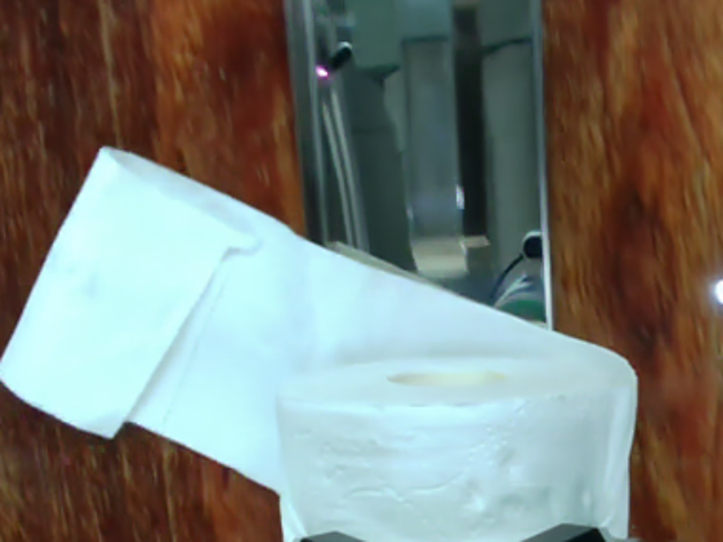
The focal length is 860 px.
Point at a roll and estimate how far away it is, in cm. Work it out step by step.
Pixel: (451, 453)
Edge pixels: (285, 466), (627, 453)
Span in the image = sqrt((627 - 285)**2 + (466 - 453)**2) = 342 px
True span ~ 9.3 cm
Depth = focal length * true span / span in the image = 860 * 9.3 / 342 = 23.4 cm
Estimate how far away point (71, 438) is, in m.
0.377
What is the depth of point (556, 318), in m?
0.372
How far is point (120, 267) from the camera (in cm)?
35.3
